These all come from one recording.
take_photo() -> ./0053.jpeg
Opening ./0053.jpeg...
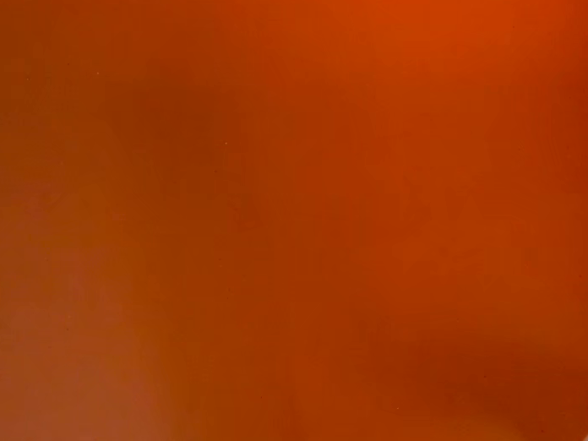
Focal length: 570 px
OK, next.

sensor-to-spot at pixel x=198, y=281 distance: 3.8 inches.
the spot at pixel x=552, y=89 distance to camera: 3.3 inches.
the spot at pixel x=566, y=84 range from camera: 3.2 inches.
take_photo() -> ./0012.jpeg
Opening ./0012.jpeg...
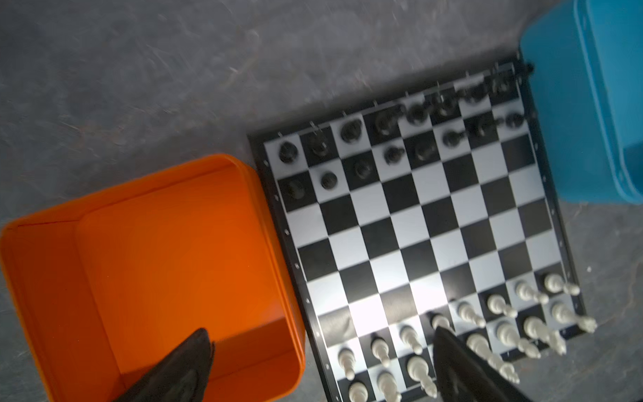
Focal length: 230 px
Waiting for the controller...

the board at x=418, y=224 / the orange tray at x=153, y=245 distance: 10.0 inches.
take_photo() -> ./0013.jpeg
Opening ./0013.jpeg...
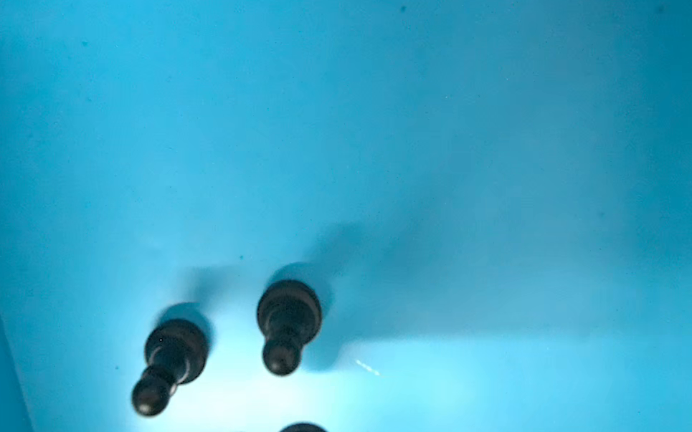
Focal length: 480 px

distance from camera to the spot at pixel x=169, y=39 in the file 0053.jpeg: 3.6 inches.
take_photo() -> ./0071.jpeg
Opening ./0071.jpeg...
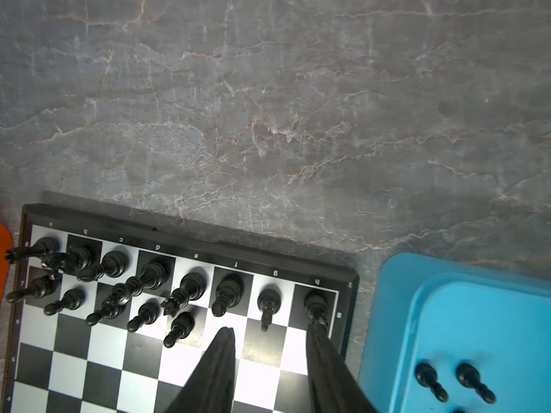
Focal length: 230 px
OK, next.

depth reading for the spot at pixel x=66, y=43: 7.7 inches.
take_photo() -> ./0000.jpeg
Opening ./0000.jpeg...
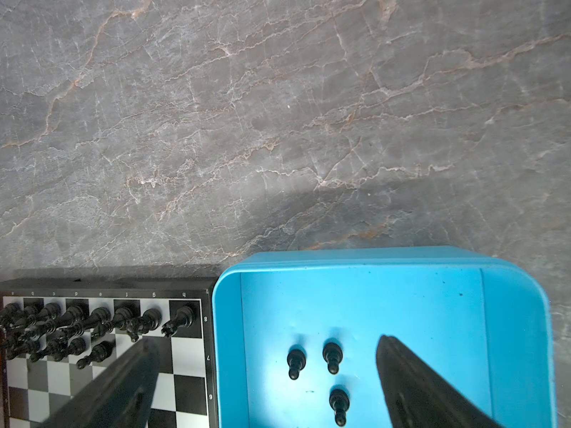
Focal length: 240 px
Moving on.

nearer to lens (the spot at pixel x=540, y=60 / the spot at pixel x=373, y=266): The spot at pixel x=373, y=266.
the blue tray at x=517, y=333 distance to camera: 5.9 inches.
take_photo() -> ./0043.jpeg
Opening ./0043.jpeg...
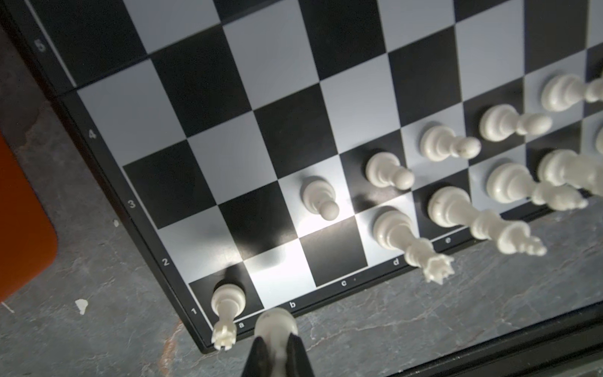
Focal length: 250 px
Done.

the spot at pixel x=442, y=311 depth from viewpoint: 7.4 inches.
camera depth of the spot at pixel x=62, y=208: 4.7 inches.
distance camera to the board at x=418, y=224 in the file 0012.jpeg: 8.9 inches.
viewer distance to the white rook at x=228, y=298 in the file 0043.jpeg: 4.9 inches.
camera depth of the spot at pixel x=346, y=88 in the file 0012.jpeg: 9.3 inches.
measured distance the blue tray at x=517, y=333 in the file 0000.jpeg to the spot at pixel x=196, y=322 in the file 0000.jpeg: 8.7 inches.
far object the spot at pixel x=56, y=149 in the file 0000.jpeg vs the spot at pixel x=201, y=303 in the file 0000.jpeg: The spot at pixel x=56, y=149 in the file 0000.jpeg.
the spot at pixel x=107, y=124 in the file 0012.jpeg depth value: 8.9 inches.
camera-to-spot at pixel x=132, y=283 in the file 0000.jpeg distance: 8.8 inches.
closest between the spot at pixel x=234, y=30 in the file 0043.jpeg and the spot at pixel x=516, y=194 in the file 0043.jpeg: The spot at pixel x=234, y=30 in the file 0043.jpeg.
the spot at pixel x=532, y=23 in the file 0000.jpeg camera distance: 7.0 inches.
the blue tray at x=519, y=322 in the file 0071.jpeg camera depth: 7.1 inches.
